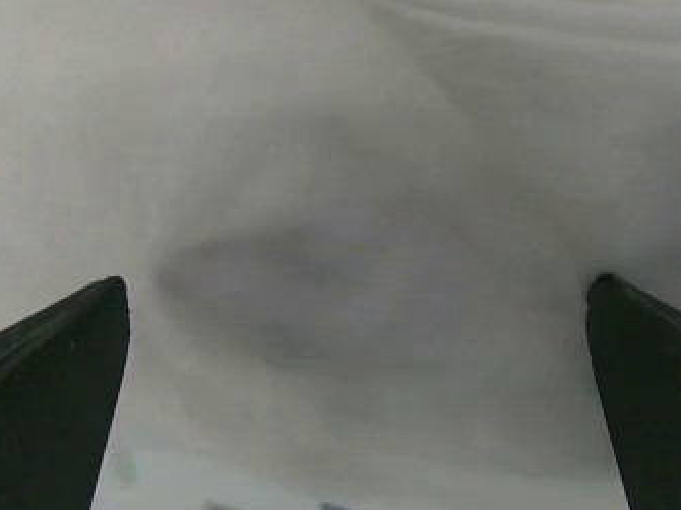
Is the cloth at (55, 19) leftward or rightward of the gripper?

Left.

How far does the TCP still need to travel forward to reach the level of the cloth at (55, 19), in millimetres? Roughly is fine.

43 mm.

